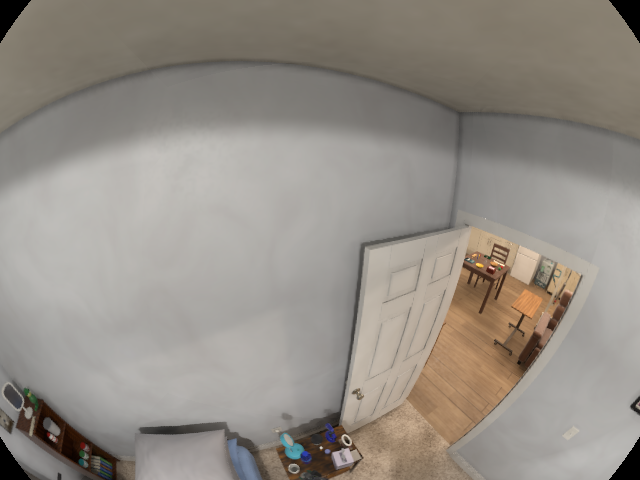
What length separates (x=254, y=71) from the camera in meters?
0.602

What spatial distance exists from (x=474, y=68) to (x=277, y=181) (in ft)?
2.656

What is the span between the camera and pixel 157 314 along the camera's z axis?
730 millimetres

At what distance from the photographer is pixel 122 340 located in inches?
26.58

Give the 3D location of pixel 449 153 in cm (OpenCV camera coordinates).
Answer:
(77.0, -51.4, 112.7)

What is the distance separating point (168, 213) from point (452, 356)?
341.7 centimetres

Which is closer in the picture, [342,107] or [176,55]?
[176,55]

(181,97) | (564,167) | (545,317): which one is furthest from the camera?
(545,317)

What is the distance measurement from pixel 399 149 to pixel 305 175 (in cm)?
48.7

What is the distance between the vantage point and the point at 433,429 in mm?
1550

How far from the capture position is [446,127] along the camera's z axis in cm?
105.3

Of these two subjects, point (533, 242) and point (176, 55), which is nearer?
point (176, 55)

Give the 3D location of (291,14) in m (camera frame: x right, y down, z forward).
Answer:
(-0.065, -0.510, 0.328)

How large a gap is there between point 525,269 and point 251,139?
6.121m

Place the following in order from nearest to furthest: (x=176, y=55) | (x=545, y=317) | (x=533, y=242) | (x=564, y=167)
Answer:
(x=176, y=55), (x=564, y=167), (x=533, y=242), (x=545, y=317)

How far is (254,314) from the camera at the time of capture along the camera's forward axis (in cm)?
93.0

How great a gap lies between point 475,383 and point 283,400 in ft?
7.955

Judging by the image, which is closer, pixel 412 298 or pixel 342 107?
pixel 342 107

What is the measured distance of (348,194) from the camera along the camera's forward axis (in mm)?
928

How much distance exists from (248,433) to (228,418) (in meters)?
0.362

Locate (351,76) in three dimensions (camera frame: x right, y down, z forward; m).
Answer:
(0.127, -0.661, 0.745)

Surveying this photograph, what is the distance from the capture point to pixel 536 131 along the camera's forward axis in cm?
66.1

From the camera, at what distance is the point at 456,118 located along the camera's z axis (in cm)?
106.8
